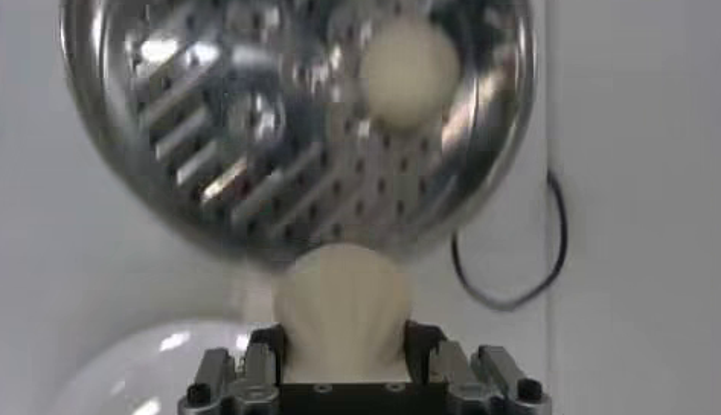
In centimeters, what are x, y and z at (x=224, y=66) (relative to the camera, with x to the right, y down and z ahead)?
(-9.9, -10.2, 36.3)

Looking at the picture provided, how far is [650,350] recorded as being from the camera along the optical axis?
1.930 feet

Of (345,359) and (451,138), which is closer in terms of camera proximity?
(345,359)

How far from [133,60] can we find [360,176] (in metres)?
0.182

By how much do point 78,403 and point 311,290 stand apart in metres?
0.335

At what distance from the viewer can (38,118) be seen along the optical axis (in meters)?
0.459

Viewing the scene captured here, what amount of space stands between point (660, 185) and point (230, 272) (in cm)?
50.1

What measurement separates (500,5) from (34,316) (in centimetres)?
46.8

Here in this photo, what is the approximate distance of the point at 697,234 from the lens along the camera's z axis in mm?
618

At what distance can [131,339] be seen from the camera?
44.5 centimetres

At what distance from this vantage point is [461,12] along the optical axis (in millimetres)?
374

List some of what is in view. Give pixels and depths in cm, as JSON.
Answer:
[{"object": "held baozi", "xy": [340, 313], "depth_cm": 22.6}]

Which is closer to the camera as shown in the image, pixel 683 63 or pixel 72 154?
pixel 72 154

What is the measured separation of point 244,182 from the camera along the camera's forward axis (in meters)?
0.360

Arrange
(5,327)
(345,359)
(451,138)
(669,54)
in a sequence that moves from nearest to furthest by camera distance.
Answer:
(345,359)
(451,138)
(5,327)
(669,54)

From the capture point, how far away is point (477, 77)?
1.169 feet

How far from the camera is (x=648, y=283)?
59.6 cm

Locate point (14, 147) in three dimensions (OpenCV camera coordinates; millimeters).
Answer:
(-325, -57, 451)
